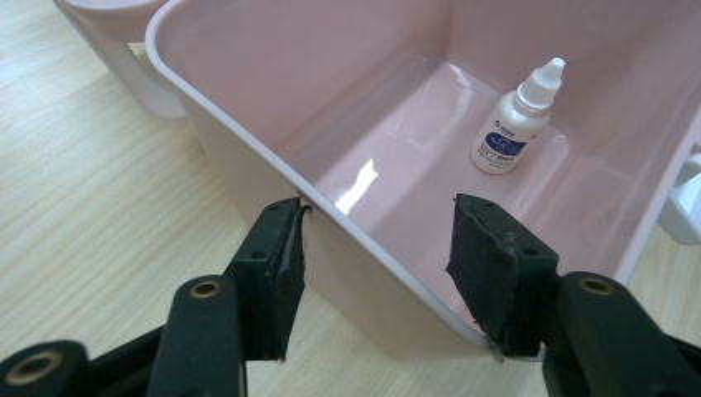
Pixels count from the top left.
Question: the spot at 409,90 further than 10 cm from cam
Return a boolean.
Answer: True

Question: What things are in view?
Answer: A pink plastic bin, a small dropper bottle, part of another pink item with a handle, a white object at the right edge, black gripper fingers and a wood-grain surface.

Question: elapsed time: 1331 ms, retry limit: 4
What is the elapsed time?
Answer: The elapsed time is 1331 ms.

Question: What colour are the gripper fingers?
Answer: Black

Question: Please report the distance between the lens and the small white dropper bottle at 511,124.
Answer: About 21.1 cm.

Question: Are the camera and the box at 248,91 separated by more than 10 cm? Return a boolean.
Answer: True

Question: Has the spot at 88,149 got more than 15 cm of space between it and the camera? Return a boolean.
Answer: True

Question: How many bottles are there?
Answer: Just one

